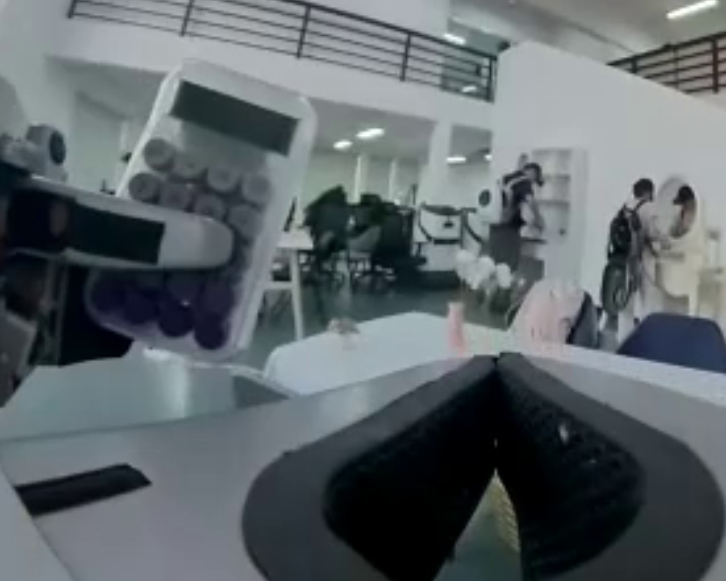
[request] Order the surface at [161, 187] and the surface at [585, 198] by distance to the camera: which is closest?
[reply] The surface at [161, 187].
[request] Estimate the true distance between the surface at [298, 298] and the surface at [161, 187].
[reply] That's roughly 2.95 m.
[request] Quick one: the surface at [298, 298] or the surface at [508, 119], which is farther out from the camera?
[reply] I'd go with the surface at [508, 119].
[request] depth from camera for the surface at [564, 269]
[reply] It's 4.02 m away.
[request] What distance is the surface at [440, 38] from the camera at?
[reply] Close to 4.98 m.
